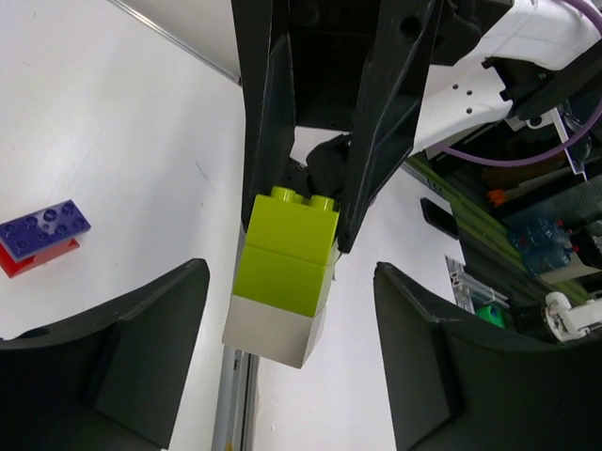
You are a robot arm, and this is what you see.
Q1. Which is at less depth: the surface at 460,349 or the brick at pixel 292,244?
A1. surface at 460,349

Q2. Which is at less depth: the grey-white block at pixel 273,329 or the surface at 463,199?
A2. grey-white block at pixel 273,329

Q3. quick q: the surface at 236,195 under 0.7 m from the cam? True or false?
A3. true

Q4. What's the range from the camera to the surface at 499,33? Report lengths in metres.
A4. 0.300

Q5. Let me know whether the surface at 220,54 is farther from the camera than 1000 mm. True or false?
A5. false

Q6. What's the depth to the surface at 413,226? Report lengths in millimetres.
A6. 845

